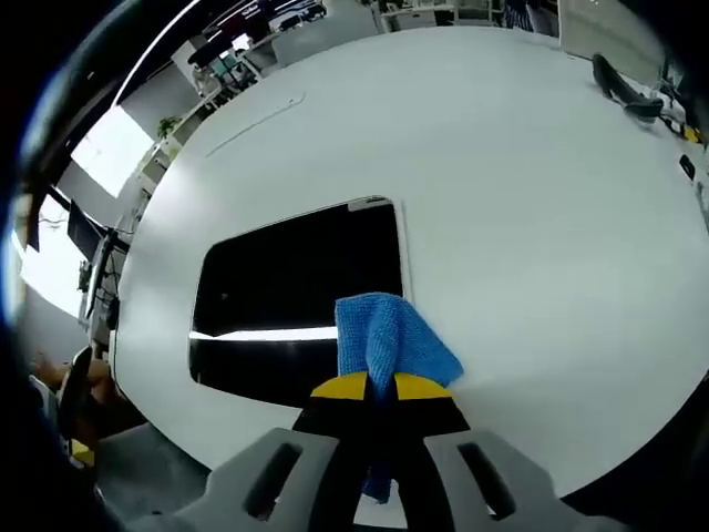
Operator: Which object lies further away from the lens, the point at (486, 173) or the point at (510, 412)? Format: JSON
Robot: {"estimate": "point at (486, 173)"}
Operator: The point at (365, 387) vs the point at (476, 224): is the first one farther from the camera? Format: JSON
Robot: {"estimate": false}
Operator: I'd like the distance from the camera to the blue cleaning cloth at (388, 341). [centimetres] Format: JSON
Robot: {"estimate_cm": 10.4}
Operator: Please verify whether the lens is less than 30 centimetres from the point at (254, 88). Format: JSON
Robot: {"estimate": false}
Operator: Distance, the blue cleaning cloth at (388, 341) to the point at (254, 88) (centimetres)? Format: JSON
Robot: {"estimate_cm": 94.6}
Operator: I'd like the distance from the camera to the point at (267, 344). [centimetres] Format: JSON
Robot: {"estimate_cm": 15.7}
Operator: How far is the point at (503, 252) from me, looking through this camera (centimetres)? Format: JSON
Robot: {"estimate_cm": 13.6}
